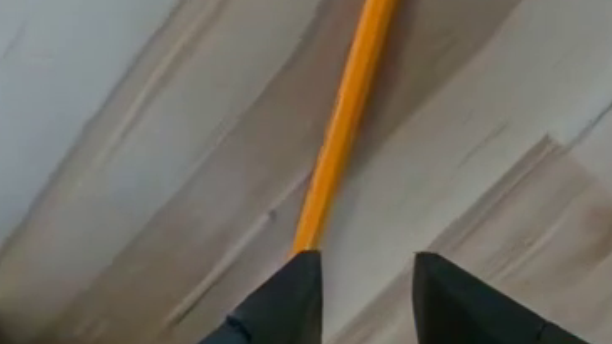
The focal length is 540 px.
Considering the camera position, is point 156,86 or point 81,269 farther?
point 81,269

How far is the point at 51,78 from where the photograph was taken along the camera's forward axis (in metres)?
0.16

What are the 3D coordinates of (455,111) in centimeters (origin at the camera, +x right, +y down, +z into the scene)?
(4.3, -1.7, 15.4)

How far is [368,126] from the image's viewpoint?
0.16m

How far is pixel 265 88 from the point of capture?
15.5 cm

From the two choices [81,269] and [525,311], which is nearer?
[525,311]

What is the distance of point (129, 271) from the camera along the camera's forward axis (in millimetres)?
177

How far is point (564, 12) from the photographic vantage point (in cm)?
14.4

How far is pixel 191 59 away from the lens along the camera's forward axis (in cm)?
15.4

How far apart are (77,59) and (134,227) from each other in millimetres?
53

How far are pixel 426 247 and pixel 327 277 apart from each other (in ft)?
0.11

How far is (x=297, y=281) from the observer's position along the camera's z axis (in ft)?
0.29

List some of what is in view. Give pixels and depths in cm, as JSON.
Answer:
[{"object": "pencil", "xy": [361, 52], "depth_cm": 14.7}]

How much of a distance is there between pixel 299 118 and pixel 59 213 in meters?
0.08

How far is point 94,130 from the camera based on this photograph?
0.532 feet

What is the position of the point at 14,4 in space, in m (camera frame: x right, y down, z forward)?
(-0.080, -0.046, 0.152)

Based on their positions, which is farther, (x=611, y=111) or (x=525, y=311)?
(x=611, y=111)

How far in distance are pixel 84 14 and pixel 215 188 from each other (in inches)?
2.37
